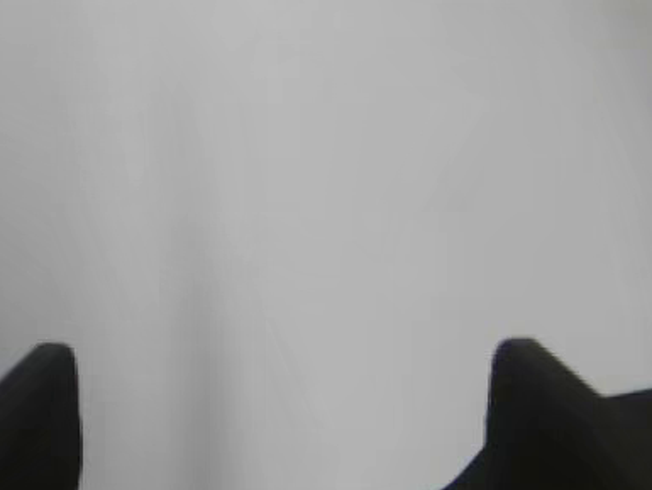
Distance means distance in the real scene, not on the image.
> Measure how far point (400, 294) and point (78, 121) are from each other.
5.9 inches
> Not the pixel distance, the real one: how far is point (285, 256) from point (138, 141)?
3.1 inches
> What's the range from the camera to point (78, 185)?
13.0 inches
